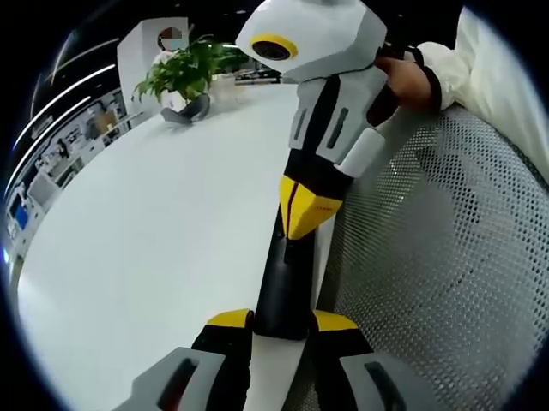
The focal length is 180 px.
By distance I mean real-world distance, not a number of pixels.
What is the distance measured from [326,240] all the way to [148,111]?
3.119 m

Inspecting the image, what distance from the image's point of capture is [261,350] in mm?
103

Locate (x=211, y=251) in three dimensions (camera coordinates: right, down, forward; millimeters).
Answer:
(-69, 31, 162)

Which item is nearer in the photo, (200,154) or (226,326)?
(226,326)

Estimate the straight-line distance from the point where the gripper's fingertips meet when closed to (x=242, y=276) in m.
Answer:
0.039

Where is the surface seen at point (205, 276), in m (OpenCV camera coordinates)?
(-0.069, 0.050, 0.144)

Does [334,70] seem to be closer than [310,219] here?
Yes

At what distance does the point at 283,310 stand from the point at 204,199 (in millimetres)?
163

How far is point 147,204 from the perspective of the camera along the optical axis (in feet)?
0.690

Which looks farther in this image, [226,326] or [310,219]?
[310,219]

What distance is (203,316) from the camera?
11.9 cm

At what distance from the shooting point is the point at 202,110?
1.561 feet

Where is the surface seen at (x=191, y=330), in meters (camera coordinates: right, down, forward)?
(-0.073, 0.088, 0.110)

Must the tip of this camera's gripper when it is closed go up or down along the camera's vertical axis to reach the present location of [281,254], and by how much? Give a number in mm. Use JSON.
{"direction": "up", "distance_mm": 22}

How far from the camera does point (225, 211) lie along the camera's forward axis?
7.71 inches

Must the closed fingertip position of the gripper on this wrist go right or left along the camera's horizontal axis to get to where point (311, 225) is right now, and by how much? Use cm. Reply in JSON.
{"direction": "right", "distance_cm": 2.3}

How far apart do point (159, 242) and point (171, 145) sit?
30.7 centimetres

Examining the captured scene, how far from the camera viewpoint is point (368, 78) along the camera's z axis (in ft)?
0.217

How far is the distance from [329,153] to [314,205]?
35 millimetres

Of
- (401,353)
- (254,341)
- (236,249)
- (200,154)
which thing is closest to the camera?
(401,353)

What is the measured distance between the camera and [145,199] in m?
0.219

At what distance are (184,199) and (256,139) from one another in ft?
0.617

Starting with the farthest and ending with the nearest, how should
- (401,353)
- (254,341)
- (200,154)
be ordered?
(200,154) > (254,341) > (401,353)

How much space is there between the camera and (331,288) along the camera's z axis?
0.450ft

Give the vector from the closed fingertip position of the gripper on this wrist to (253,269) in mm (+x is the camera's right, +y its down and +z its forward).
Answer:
(-23, -8, 25)

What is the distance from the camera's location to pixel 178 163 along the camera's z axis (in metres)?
0.283

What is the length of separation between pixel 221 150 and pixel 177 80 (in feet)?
1.392
